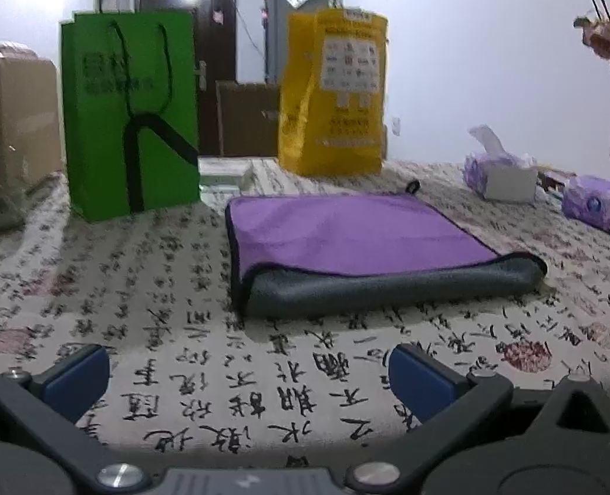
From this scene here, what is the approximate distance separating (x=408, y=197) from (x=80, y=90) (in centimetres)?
48.3

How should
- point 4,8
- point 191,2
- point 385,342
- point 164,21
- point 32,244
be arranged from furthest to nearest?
point 191,2 > point 4,8 > point 164,21 > point 32,244 > point 385,342

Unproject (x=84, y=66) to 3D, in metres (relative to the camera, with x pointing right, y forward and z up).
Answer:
(-0.260, 0.447, 0.220)

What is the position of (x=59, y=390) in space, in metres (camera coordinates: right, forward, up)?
(-0.063, 0.098, -0.039)

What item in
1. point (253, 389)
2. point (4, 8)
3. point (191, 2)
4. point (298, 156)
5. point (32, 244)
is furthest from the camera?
point (191, 2)

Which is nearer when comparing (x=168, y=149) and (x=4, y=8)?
(x=168, y=149)

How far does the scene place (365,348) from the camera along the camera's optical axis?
293mm

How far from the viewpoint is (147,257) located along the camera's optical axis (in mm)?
418

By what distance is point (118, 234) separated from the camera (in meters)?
0.471

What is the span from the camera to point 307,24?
28.13 inches

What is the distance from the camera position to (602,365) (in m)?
0.264

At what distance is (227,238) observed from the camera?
0.480 metres

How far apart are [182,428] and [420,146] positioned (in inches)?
75.90

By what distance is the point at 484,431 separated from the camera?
79 mm

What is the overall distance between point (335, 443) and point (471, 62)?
5.150 ft

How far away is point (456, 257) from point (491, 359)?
182 mm

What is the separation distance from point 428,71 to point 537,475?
1.979 meters

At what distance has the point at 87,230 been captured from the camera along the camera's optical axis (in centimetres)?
47.8

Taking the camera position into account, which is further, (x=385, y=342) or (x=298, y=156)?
(x=298, y=156)

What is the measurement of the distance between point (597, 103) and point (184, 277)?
1.049 metres

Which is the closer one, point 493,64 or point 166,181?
point 166,181

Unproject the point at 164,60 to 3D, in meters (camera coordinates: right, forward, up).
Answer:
(-0.178, 0.515, 0.246)

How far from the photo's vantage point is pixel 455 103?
1598mm
